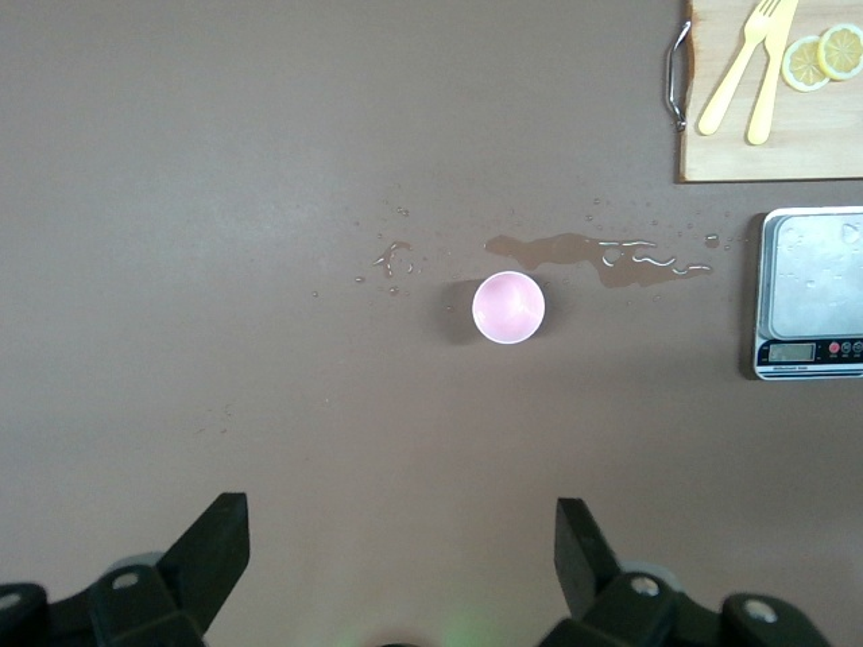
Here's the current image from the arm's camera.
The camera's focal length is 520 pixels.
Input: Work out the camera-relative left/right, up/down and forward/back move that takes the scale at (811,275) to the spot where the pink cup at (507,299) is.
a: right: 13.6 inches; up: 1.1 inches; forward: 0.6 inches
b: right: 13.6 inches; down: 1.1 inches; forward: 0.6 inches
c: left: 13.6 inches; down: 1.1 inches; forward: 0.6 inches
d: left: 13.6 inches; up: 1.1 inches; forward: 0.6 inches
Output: c
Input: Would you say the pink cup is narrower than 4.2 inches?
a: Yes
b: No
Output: a
